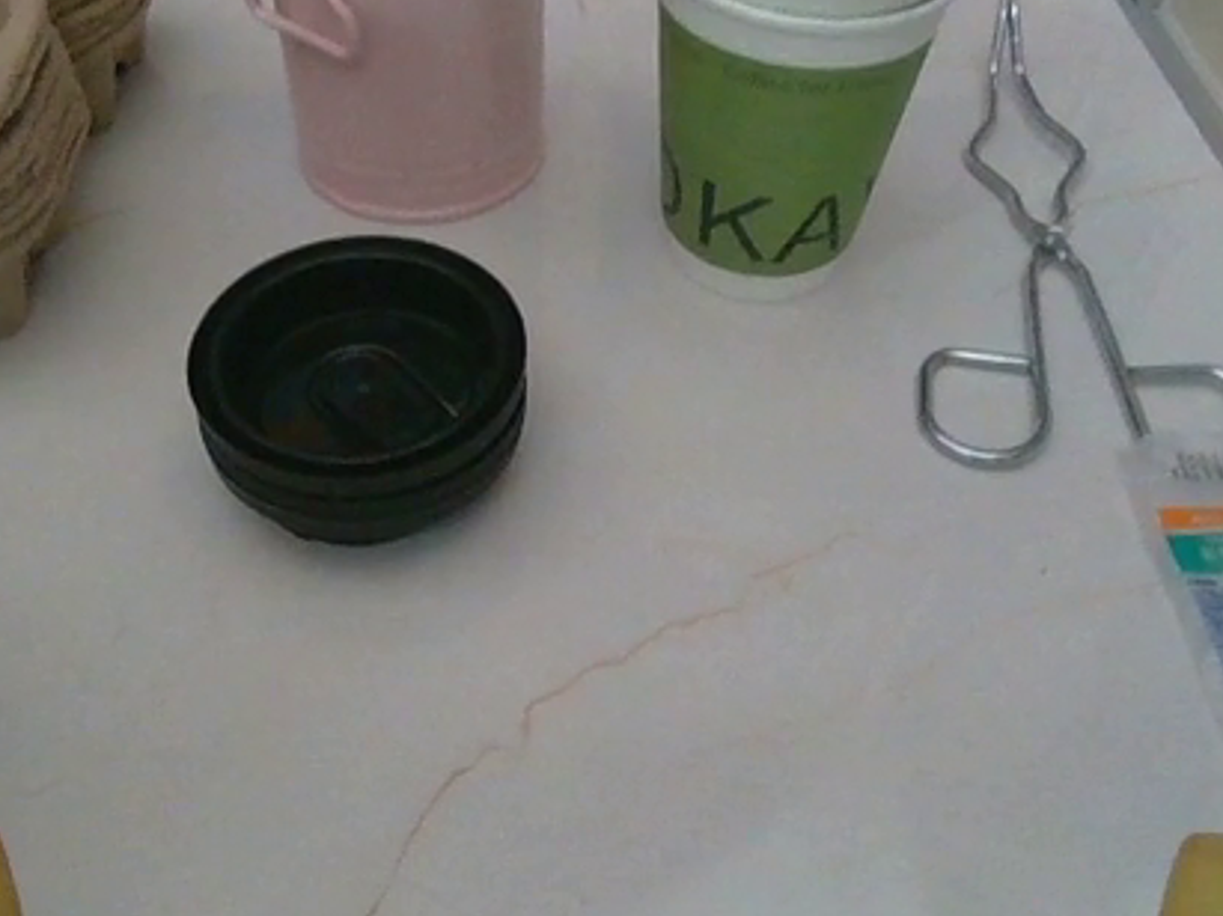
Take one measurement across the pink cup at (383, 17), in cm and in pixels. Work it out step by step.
Real span ≈ 9.0 cm
Edges: (260, 17), (543, 17)
Span in the image = 543 - 260 = 283 px
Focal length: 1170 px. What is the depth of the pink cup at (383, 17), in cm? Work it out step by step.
Depth = focal length · real span / span in the image = 1170 · 9.0 / 283 = 37.2 cm
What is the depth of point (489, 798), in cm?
27.9
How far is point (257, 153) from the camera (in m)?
0.44
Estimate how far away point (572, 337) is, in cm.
37.8
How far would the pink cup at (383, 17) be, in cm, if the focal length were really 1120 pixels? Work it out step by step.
Depth = focal length · real span / span in the image = 1120 · 9.0 / 283 = 35.6 cm
